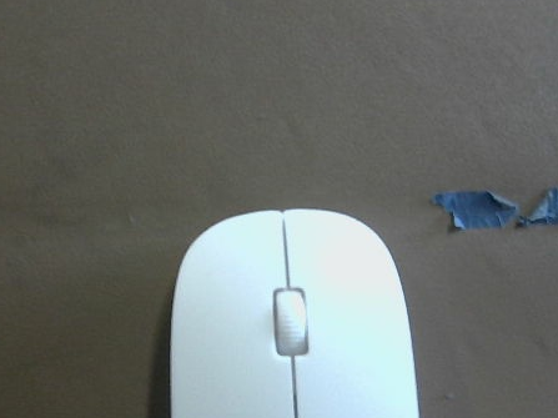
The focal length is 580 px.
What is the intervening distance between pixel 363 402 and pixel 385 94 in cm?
7.9

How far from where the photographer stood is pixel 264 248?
0.448ft

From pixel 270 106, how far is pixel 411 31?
4.2cm

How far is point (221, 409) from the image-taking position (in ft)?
0.421

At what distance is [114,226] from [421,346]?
0.285 feet

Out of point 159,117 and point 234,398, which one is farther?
point 159,117

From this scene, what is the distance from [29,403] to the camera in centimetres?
14.9

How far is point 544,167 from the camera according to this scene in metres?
0.156

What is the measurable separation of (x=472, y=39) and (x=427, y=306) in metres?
0.072

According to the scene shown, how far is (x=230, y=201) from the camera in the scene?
0.502 ft

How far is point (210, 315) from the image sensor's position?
132mm

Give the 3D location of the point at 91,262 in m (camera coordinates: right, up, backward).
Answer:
(-0.049, -0.014, -0.151)

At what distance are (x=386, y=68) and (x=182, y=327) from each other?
0.280 ft

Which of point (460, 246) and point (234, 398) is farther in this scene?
point (460, 246)

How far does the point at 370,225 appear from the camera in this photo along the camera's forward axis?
0.154 m

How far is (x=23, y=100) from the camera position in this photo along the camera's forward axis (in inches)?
6.03

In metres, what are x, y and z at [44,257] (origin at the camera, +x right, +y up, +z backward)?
(-0.062, -0.013, -0.151)

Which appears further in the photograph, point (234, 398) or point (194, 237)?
point (194, 237)

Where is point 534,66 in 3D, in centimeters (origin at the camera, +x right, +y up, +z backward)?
(6.8, 3.8, -15.7)

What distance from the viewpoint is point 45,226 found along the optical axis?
15.1 cm
